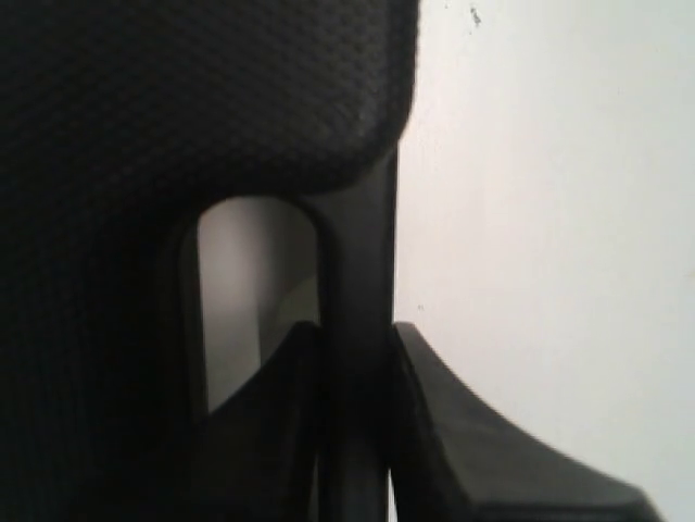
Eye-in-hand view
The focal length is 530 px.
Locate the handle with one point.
(x=353, y=273)
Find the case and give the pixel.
(x=164, y=109)
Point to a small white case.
I can't see the small white case here.
